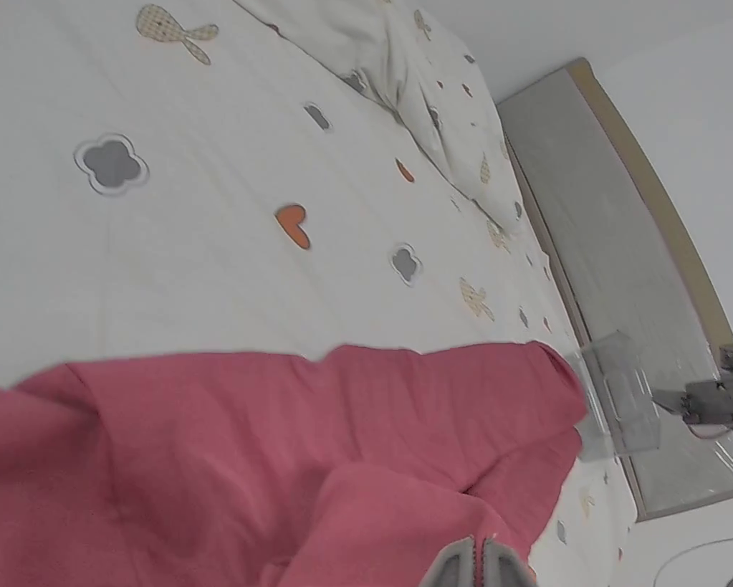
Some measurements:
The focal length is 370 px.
Depth-wise, which is further back, pixel (576,297) or pixel (206,171)?
Answer:
pixel (576,297)
Estimate the distance that separates pixel (554,486) and pixel (596,47). Measure in cm. Digits only.
Answer:
145.7
Depth of pixel (596,47) from the viewer (cm)? Digits only.
Answer:
106.2
Find the depth of pixel (275,171). Measure in cm. Digits only.
Answer:
32.5
Guess how far pixel (314,112) is from the lens. Measure in cm. Digits only.
Answer:
41.4
how far away is pixel (715,125) from the camera in this shot
Measure in cm. Digits only.
Answer:
86.0
Please tell me the depth of pixel (554,486) as seen from the camera. Measure in cm. Digits only.
Answer:
37.9
